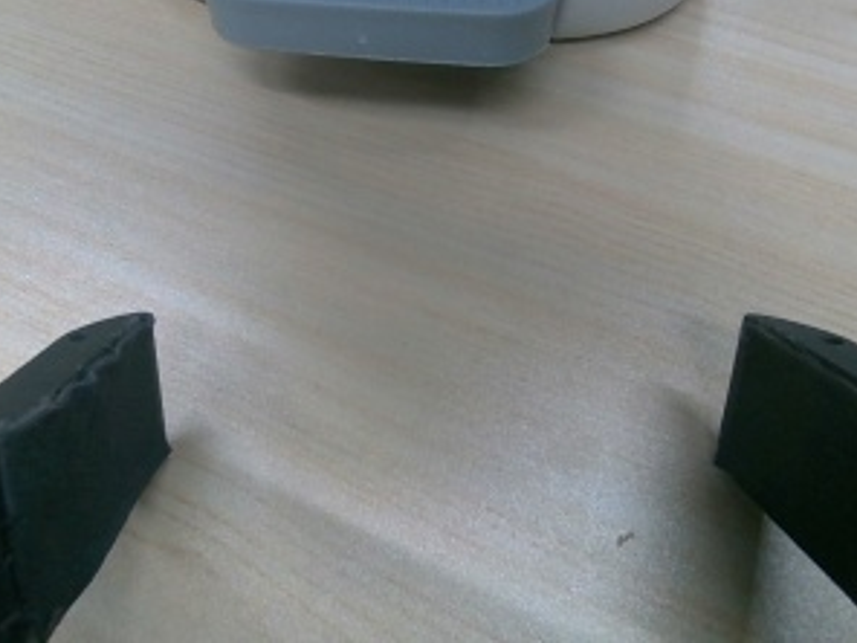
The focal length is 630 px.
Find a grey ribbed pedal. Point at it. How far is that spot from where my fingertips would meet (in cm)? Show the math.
Where the fingertips would meet: pixel (430, 331), depth ≈ 11.2 cm
Grey ribbed pedal: pixel (400, 4), depth ≈ 11.0 cm
Ahead = object depth - fingertip depth = 11.0 - 11.2 = -0.2 cm
Right of the fingertips ≈ -0.5 cm
Down from the fingertips ≈ -5.8 cm
Total distance = sqrt(ahead^2 + right^2 + down^2) = sqrt((-0.2)^2 + (-0.5)^2 + (-5.8)^2) = 5.8 cm
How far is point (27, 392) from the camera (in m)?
0.06
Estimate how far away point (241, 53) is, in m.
0.15
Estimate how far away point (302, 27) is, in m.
0.12
